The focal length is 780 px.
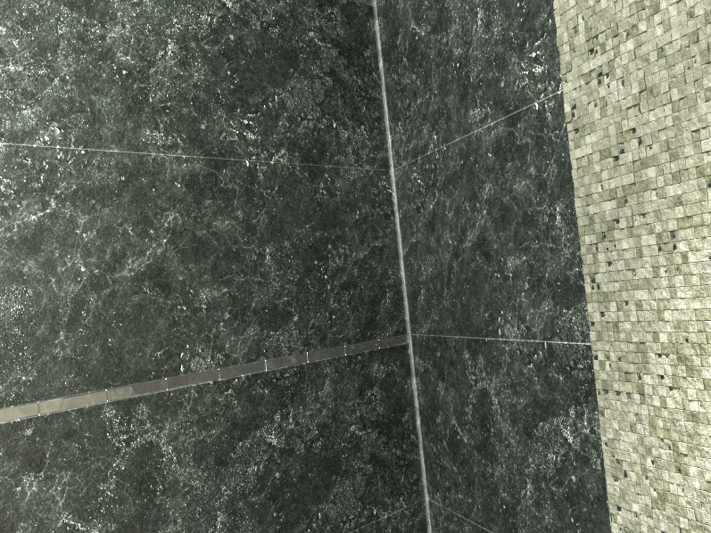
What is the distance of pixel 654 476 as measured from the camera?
1442mm

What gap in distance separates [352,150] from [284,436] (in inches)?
35.7

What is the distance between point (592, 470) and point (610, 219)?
56 cm

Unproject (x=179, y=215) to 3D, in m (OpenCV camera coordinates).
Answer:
(-0.43, -0.13, 2.04)

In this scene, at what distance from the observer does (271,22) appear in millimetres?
2309

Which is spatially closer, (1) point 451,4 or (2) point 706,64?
(2) point 706,64

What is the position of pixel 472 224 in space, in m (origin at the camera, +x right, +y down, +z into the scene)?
(0.32, -0.12, 2.09)

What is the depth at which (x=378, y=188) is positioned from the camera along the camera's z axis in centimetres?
256

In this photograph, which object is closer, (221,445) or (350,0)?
(221,445)

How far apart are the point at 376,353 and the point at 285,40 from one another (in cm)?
98

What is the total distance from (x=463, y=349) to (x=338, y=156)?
2.36ft

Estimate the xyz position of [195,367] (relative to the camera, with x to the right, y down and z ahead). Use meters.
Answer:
(-0.39, 0.25, 2.03)

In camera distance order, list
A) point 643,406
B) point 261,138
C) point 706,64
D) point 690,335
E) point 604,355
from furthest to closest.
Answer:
point 261,138 > point 604,355 > point 643,406 > point 690,335 > point 706,64

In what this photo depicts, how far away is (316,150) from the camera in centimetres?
238

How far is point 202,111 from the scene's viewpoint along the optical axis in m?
2.12

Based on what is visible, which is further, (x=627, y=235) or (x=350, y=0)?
(x=350, y=0)

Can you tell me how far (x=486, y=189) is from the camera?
78.7 inches

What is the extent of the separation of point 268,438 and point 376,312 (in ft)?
1.81

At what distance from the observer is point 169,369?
1981mm

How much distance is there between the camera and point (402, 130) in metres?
2.50

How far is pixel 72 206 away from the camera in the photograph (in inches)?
73.0

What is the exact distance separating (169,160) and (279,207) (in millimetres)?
348

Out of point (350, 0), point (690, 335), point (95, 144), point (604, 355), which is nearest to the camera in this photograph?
point (690, 335)
